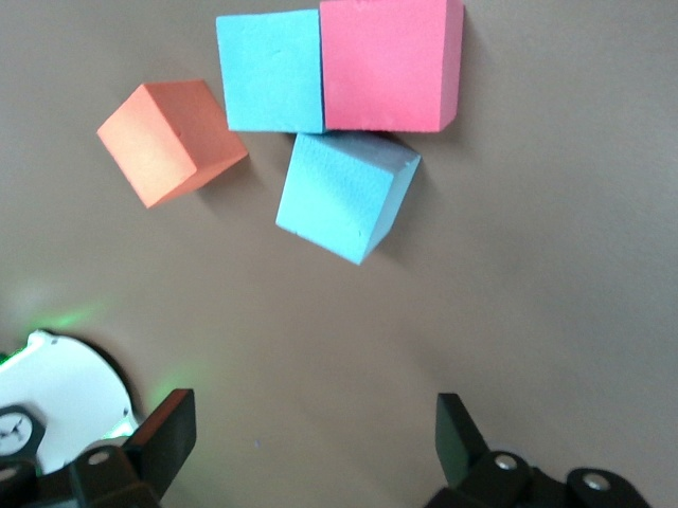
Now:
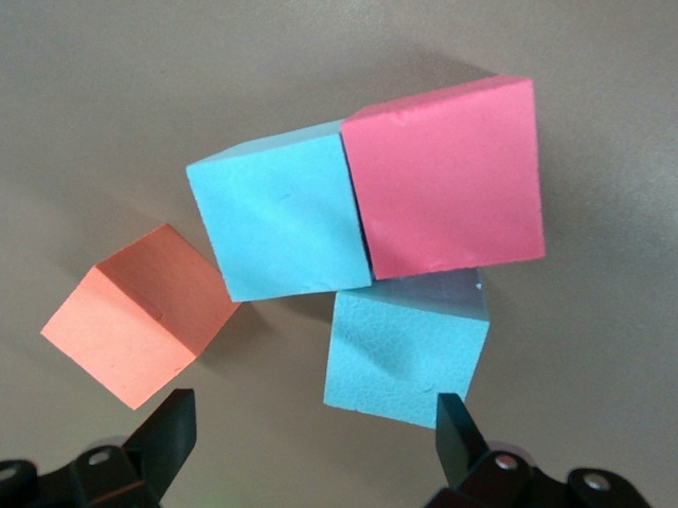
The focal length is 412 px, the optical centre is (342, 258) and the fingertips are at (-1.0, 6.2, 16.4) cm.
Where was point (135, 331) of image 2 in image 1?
[160, 142]
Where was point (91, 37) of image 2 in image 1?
out of view
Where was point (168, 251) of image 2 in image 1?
[198, 98]
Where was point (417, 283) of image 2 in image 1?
[361, 146]
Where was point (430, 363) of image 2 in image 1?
[350, 201]
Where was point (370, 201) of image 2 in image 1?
[330, 66]
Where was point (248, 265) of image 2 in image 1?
[244, 100]
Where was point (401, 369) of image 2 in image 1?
[331, 203]
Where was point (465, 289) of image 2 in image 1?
[394, 160]
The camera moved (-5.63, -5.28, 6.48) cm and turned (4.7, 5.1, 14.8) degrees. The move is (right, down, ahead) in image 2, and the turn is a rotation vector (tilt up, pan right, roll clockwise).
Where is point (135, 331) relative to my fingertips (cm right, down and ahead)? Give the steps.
Same point in image 1: (160, 142)
Lens distortion: small
With the camera's turn undone = (160, 142) rotated by (-4.7, -5.1, -14.8) degrees = (97, 229)
Shift in y = 229 - 331 = -102 px
Pixels from centre = 229 - 258 = -29 px
Depth = (focal length × move down - pixels from centre × move ahead) / shift = (412 × (-5.28) - (-29) × 6.48) / (-102) = (-2175.36 - (-187.92)) / (-102) = -1987.44 / (-102) = 19.5 cm
Right of the camera = (x - centre x) × depth / focal length = (135 - 342) × 19.5 / 412 = -9.8 cm
Down from the camera = (y - centre y) × depth / focal length = (331 - 258) × 19.5 / 412 = 3.5 cm
From the fingertips = (right, down, depth) - fingertips = (-9.8, 3.5, 19.5) - (-1.0, 6.2, 16.4) = (-8.8, -2.7, 3.1) cm
Between the fingers? no
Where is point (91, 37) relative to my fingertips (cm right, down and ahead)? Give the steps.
Same point in image 1: out of view, so can't triangulate
Depth by eye ≈ 19.6 cm
Right of the camera ≈ -12.1 cm
Down from the camera ≈ -10.7 cm
From the fingertips = (right, down, depth) - fingertips = (-12.1, -10.7, 19.6) - (-1.0, 6.2, 16.4) = (-11.1, -16.9, 3.2) cm
Between the fingers? no
